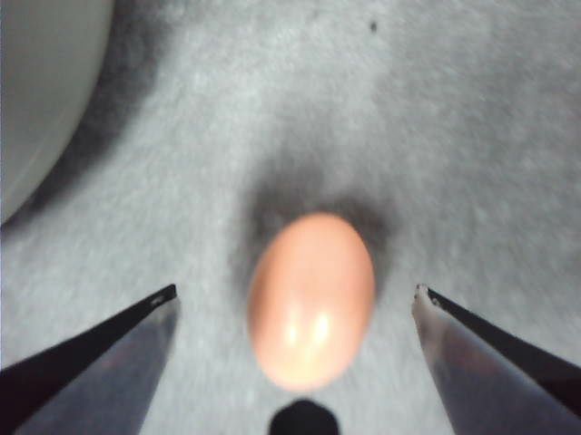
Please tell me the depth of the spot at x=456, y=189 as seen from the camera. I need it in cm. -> The spot at x=456, y=189 sits about 16.1 centimetres away.
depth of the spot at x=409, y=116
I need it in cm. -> It's 16.4 centimetres away.
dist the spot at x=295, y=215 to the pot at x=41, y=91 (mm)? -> ~97 millimetres
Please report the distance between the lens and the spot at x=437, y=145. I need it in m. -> About 0.163 metres from the camera.
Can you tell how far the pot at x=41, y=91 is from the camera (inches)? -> 5.1 inches, roughly.
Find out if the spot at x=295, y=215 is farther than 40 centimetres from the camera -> nope
